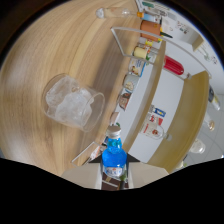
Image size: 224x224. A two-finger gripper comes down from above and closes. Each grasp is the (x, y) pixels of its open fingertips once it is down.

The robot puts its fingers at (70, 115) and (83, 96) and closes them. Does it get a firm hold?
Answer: No

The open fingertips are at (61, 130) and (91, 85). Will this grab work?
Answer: Yes

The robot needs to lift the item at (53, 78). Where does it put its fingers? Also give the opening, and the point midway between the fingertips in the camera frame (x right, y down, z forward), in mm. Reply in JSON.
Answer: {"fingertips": [[65, 131], [90, 79]], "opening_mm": 90, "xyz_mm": [-54, -12, 125]}

